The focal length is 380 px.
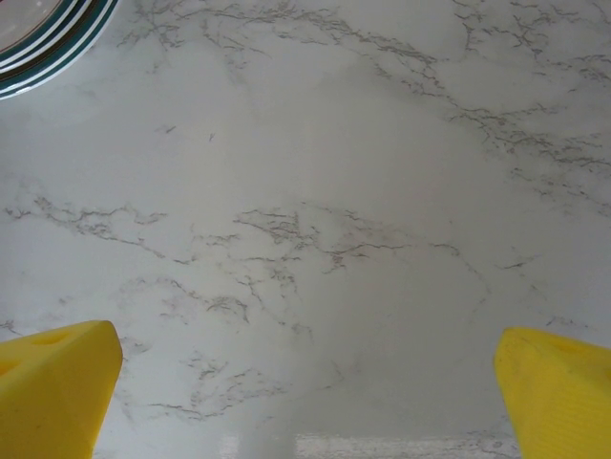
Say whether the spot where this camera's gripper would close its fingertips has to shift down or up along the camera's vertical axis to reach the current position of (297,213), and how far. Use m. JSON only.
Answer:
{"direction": "up", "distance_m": 0.038}

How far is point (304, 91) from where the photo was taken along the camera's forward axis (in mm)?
218

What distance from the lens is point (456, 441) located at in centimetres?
22.1

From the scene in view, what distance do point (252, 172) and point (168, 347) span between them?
0.381 feet

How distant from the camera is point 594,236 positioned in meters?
0.217

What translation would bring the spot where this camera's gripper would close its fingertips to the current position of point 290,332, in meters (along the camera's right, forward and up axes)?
(-0.009, 0.126, -0.032)

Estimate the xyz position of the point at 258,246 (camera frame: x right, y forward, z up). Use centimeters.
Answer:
(-2.7, 22.1, -1.1)

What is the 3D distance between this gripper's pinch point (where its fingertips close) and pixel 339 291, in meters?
0.127

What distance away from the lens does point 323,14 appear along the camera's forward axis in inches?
8.54

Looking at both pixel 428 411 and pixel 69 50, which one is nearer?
pixel 69 50

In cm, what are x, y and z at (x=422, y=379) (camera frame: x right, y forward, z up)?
(7.0, 22.1, -9.0)

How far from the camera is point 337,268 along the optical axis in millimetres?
220

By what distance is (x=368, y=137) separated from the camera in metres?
0.218

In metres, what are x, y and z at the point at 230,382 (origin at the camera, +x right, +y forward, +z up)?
(-0.044, 0.223, -0.093)

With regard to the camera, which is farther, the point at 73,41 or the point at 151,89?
the point at 151,89

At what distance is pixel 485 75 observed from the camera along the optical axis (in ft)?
0.708

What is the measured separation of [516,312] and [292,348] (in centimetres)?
13.4

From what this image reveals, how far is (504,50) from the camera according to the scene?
0.707 ft

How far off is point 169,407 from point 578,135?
11.45 inches

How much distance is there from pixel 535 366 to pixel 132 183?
0.215 m

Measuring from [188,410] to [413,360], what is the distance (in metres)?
0.138

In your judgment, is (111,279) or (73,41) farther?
(111,279)

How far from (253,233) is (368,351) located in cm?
9.7

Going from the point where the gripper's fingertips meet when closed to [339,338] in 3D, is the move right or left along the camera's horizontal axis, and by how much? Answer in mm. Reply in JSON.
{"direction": "right", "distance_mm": 20}

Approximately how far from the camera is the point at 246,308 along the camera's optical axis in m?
0.222
